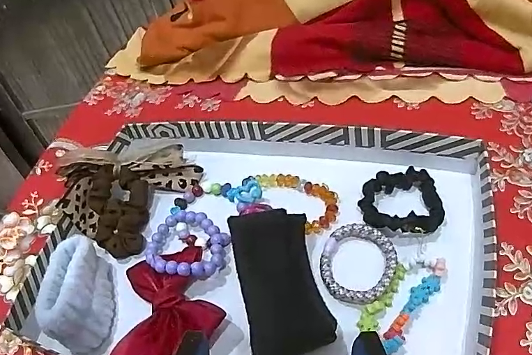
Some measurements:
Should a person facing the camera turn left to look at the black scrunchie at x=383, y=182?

yes

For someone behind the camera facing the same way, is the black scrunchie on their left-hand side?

no

